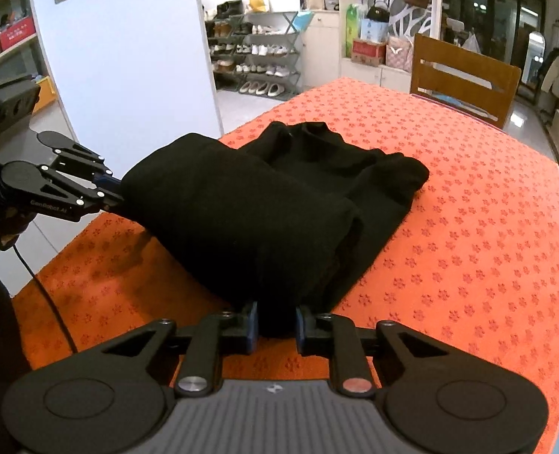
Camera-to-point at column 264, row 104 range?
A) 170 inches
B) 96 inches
B
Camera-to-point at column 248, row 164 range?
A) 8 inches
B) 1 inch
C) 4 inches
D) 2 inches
A
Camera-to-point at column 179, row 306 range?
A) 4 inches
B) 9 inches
B
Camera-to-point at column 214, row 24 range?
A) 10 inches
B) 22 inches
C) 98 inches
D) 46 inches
C
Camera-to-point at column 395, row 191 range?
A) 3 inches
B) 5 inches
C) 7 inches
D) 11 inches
D
